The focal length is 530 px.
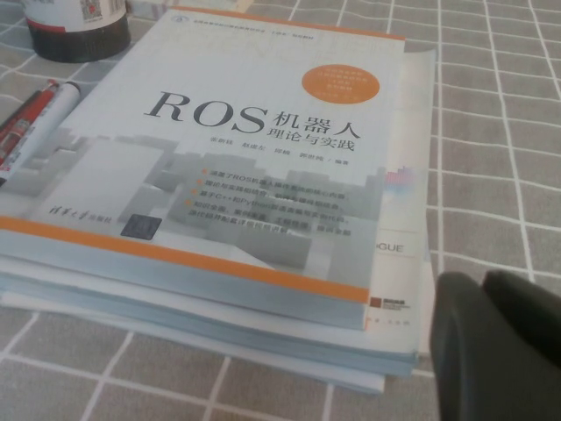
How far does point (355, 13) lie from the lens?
53.8 cm

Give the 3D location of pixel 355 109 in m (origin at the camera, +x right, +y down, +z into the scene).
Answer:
(0.052, -0.068, 0.334)

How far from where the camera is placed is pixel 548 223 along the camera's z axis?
1.040ft

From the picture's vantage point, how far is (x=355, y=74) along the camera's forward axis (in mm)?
365

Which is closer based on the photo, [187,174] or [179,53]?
[187,174]

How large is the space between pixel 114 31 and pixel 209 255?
0.284 metres

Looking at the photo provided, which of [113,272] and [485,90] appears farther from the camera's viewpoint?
[485,90]

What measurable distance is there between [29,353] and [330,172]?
17.1cm

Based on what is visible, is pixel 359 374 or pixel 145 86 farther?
pixel 145 86

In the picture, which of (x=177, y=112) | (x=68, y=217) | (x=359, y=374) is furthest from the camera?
(x=177, y=112)

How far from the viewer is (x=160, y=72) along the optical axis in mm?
355

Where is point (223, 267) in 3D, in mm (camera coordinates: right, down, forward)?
(-22, 22, 234)

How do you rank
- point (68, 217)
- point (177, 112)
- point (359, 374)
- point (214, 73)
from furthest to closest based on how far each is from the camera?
point (214, 73) → point (177, 112) → point (68, 217) → point (359, 374)

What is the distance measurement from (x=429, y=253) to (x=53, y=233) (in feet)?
0.631

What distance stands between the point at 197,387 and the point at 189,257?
0.056 metres

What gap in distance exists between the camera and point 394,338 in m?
0.230

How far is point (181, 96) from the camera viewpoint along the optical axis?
0.335 meters

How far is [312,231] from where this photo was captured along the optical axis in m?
0.253

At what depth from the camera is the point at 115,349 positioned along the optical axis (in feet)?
0.788

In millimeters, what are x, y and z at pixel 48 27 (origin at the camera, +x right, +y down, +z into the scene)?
(-173, -146, 412)

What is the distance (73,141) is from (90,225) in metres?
0.071

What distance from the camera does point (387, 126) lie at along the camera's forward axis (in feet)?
1.055

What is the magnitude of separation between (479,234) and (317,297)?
13.1 centimetres
